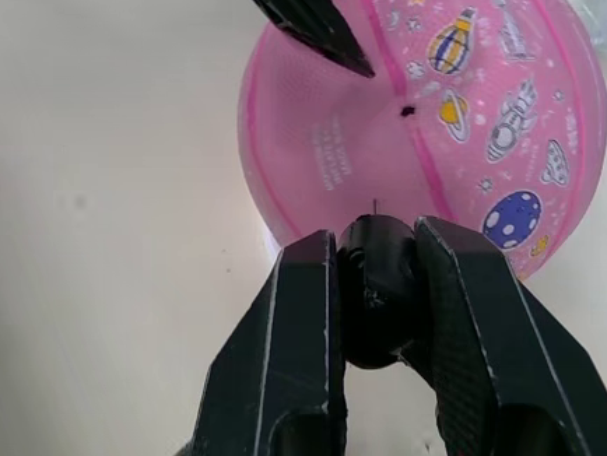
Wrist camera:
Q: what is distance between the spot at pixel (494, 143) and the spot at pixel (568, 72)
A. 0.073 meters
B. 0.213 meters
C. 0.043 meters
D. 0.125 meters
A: C.
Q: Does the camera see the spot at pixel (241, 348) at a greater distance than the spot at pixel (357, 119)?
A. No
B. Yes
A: A.
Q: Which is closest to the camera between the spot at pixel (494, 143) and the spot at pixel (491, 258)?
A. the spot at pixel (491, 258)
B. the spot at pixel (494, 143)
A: A.
